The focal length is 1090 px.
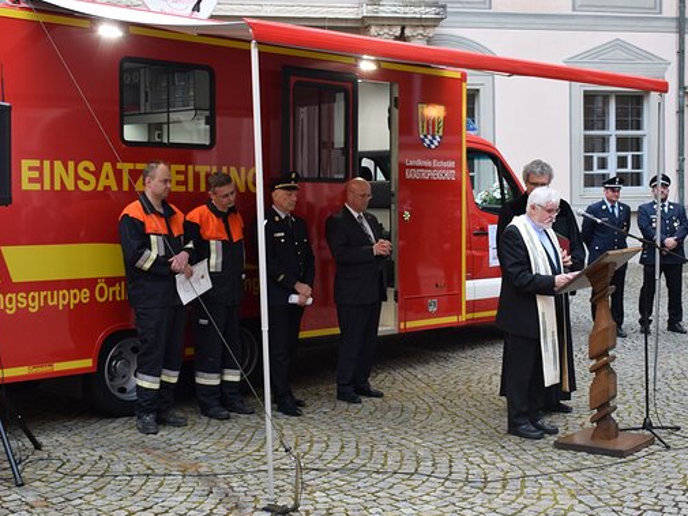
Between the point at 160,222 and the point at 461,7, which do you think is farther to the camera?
the point at 461,7

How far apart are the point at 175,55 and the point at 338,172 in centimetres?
172

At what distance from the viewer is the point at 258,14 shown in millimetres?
18033

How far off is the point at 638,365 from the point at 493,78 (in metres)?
10.3

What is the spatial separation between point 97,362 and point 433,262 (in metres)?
3.17

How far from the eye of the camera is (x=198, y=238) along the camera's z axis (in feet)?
23.4

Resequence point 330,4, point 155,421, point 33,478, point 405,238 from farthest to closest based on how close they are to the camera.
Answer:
point 330,4, point 405,238, point 155,421, point 33,478

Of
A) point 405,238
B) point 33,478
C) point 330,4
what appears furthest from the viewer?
point 330,4

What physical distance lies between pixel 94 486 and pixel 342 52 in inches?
116

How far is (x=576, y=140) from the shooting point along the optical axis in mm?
19255

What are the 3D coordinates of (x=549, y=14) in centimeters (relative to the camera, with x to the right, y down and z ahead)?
(365, -433, 1919)

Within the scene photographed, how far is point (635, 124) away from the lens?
65.3ft

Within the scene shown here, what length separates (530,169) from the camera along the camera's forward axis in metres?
7.38

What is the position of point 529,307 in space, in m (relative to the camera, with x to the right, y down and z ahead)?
(1.16, 0.31, 6.78)

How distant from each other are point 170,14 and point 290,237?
66.4 inches

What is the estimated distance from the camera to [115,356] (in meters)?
7.43

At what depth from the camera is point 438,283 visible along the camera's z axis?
9.22 meters

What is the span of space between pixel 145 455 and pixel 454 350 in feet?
14.8

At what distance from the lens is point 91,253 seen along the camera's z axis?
7013mm

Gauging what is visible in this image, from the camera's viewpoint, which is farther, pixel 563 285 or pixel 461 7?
pixel 461 7

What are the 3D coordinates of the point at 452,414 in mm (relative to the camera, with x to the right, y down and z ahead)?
(761, 1094, 7589)

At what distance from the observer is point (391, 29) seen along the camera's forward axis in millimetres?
18317

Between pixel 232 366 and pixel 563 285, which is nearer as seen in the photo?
pixel 563 285
